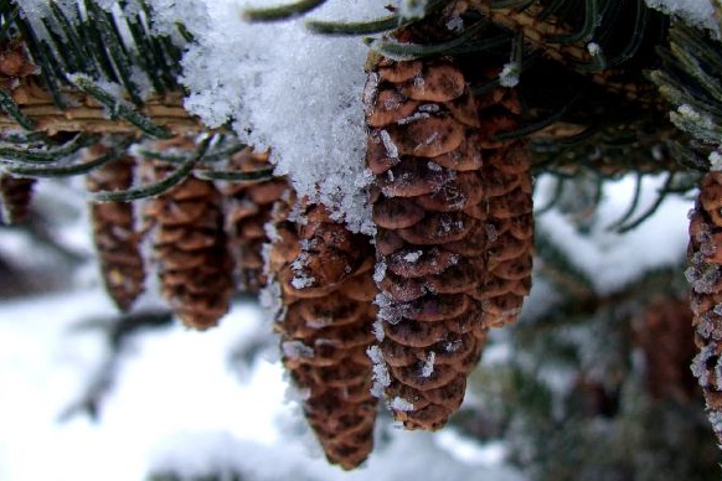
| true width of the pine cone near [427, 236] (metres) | 0.025 |
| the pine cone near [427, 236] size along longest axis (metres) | 0.083 |
